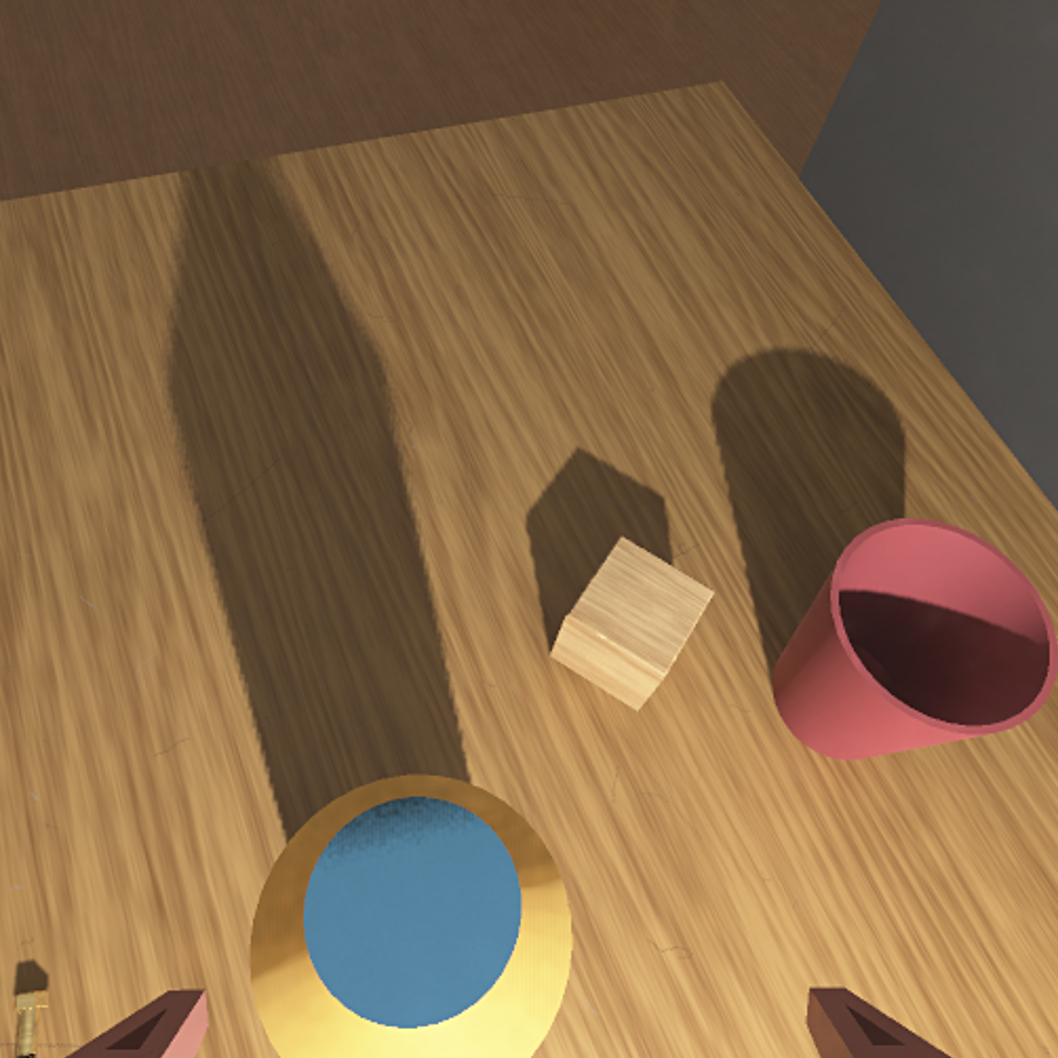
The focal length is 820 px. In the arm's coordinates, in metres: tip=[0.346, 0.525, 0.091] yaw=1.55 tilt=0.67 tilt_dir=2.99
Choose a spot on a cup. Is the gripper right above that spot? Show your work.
Cup: pixel (917, 643)
Going straight down, the gripper lands at: (490, 1002)
Error right in the image ≈ 0.194 m
Error up in the image ≈ 0.136 m
Image right, in the arm's axes = (cos(yaw), sin(yaw)) = (cos(1.55), sin(1.55)) = (0.021, 1.000)
Image up, in the arm's axes = (-sin(yaw), cos(yaw)) = (-1.000, 0.021)
Move = error right × image right + error up × image up = 0.194 × (0.021, 1.000) + 0.136 × (-1.000, 0.021) = (-0.132, 0.197) m
Goal = tip + move = (0.346, 0.525) + (-0.132, 0.197) = (0.214, 0.722) m
Length of the move = √((-0.132)² + 0.197²) = 0.237 m
Lined up (within 0.02 m)? 0.237 ≥ 0.02, so no
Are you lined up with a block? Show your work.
Block: pixel (631, 622)
Going straight down, the gripper lands at: (490, 1002)
Error right in the image ≈ 0.064 m
Error up in the image ≈ 0.131 m
Image right, in the arm's axes = (cos(yaw), sin(yaw)) = (cos(1.55), sin(1.55)) = (0.021, 1.000)
Image up, in the arm's axes = (-sin(yaw), cos(yaw)) = (-1.000, 0.021)
Move = error right × image right + error up × image up = 0.064 × (0.021, 1.000) + 0.131 × (-1.000, 0.021) = (-0.130, 0.067) m
Goal = tip + move = (0.346, 0.525) + (-0.130, 0.067) = (0.216, 0.592) m
Length of the move = √((-0.130)² + 0.067²) = 0.146 m
Lined up (within 0.02 m)? 0.146 ≥ 0.02, so no
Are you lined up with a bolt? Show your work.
Bolt: pixel (28, 1031)
Going straight down, the gripper lands at: (490, 1002)
Error right in the image ≈ -0.140 m
Error up in the image ≈ -0.011 m
Image right, in the arm's axes = (cos(yaw), sin(yaw)) = (cos(1.55), sin(1.55)) = (0.021, 1.000)
Image up, in the arm's axes = (-sin(yaw), cos(yaw)) = (-1.000, 0.021)
Move = error right × image right + error up × image up = -0.140 × (0.021, 1.000) + (-0.011) × (-1.000, 0.021) = (0.008, -0.140) m
Goal = tip + move = (0.346, 0.525) + (0.008, -0.140) = (0.354, 0.385) m
Length of the move = √(0.008² + (-0.140)²) = 0.140 m
Lined up (within 0.02 m)? 0.140 ≥ 0.02, so no
